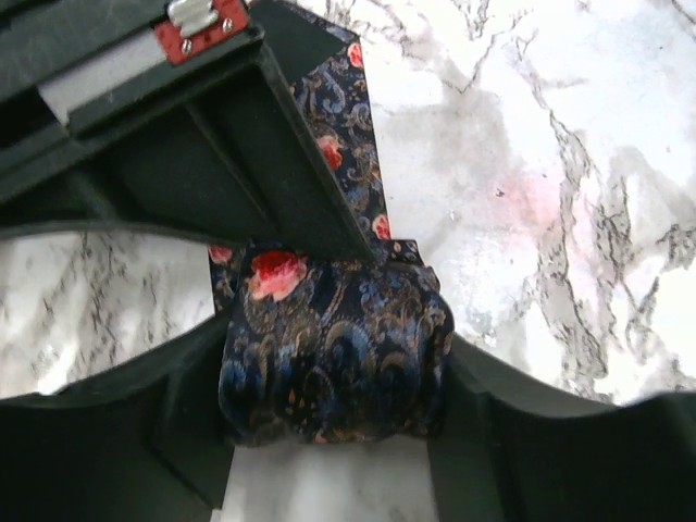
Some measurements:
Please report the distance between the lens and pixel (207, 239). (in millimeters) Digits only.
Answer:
131
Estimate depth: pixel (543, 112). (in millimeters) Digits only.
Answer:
186
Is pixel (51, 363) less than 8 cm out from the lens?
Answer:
No.
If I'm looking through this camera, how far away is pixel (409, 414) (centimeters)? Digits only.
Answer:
10.3
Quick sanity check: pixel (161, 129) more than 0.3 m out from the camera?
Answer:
No.
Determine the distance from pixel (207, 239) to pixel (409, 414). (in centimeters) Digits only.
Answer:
7.9
